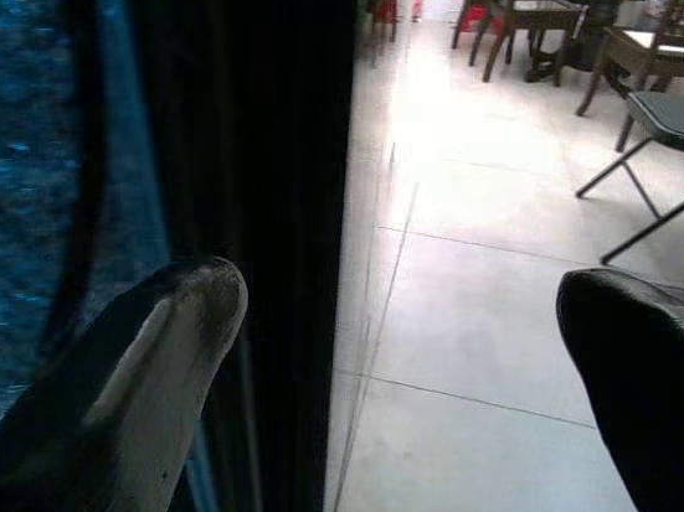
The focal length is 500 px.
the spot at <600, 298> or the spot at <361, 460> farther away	The spot at <361, 460>
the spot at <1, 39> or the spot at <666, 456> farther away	The spot at <1, 39>
